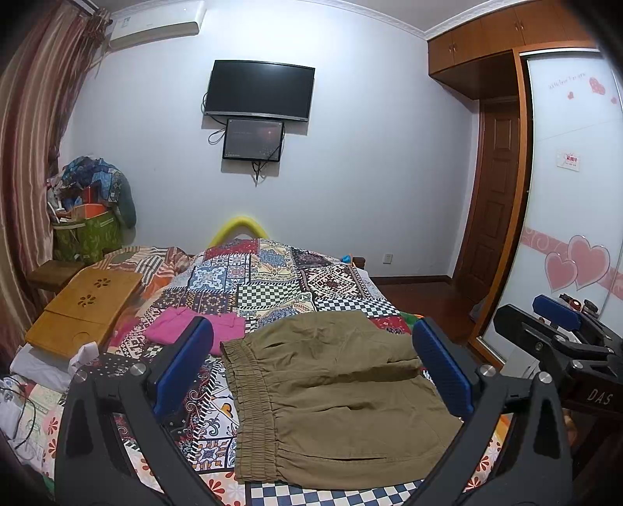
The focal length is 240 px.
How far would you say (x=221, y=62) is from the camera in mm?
1197

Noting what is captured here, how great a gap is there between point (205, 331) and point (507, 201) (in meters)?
2.321

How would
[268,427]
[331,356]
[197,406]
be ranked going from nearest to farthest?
[268,427]
[197,406]
[331,356]

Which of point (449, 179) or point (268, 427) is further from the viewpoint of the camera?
point (449, 179)

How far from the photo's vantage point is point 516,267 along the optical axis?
100.4 centimetres

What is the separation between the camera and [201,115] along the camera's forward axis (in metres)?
1.359

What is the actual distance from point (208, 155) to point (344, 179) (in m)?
1.019

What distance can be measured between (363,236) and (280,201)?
74.4cm

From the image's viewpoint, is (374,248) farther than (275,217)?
Yes

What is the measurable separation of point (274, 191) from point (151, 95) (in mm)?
1266

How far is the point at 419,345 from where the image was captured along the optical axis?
102 millimetres

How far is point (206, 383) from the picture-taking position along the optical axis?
363mm

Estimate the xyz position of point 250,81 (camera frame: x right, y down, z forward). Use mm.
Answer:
(-427, -1162, 1302)

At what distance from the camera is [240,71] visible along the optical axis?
1258 mm

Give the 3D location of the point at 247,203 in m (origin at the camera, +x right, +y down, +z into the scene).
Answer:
(-0.470, -0.339, 1.657)

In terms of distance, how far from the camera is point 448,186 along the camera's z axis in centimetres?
200.0

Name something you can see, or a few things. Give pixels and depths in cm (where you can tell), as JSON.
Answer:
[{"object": "patchwork quilt", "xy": [273, 280], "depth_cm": 81.6}, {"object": "wardrobe", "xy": [565, 234]}, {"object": "pink garment", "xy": [170, 325], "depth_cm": 50.0}, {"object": "wooden lap tray", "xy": [86, 304]}]

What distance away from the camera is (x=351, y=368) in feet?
1.364
